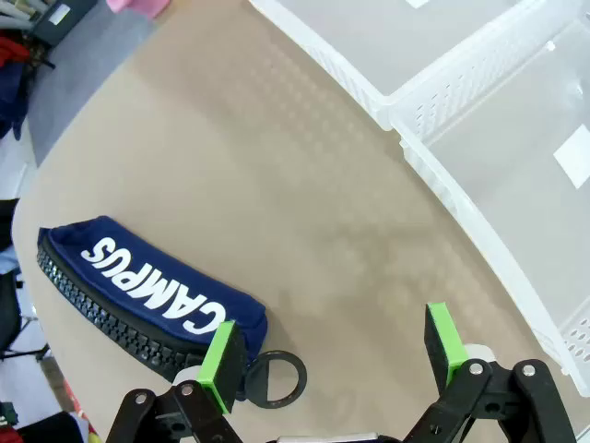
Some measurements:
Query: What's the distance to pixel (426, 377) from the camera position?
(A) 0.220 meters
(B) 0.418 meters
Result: (A)
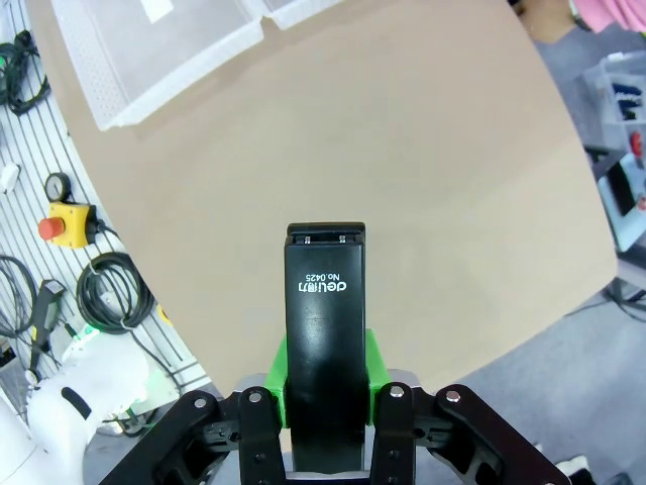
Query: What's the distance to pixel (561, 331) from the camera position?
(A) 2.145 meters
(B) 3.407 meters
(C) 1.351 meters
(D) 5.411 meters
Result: (C)
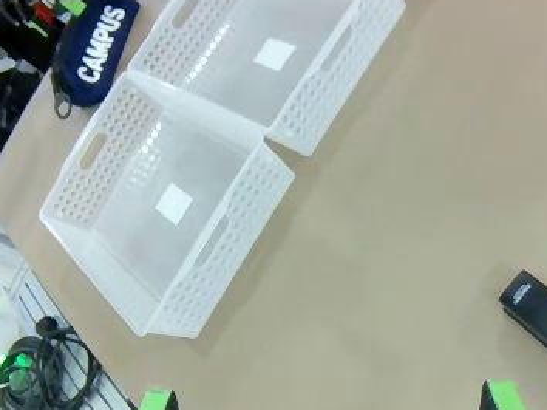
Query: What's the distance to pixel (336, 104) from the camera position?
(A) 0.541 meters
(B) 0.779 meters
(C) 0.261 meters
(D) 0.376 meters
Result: (A)
